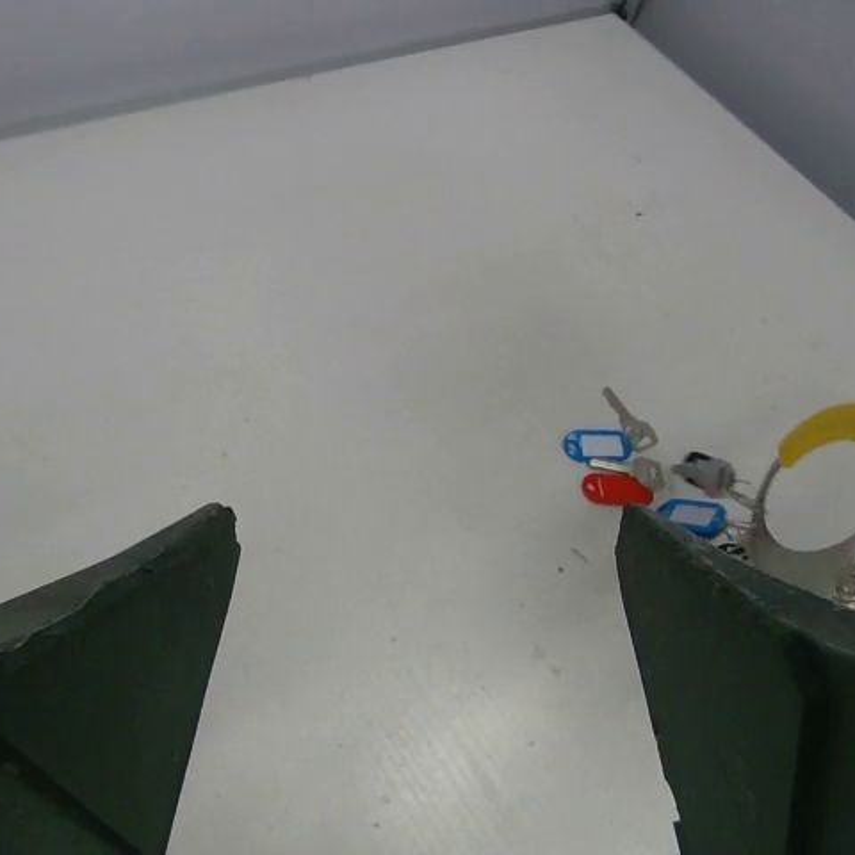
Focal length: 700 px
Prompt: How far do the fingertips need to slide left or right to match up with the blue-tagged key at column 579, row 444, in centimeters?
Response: Maybe 9.8 cm to the right.

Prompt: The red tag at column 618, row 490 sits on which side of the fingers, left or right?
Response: Easy: right.

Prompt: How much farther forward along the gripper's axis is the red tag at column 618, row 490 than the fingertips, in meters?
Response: About 0.180 m, forward only.

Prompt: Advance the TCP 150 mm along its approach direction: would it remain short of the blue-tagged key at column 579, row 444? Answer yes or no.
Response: yes

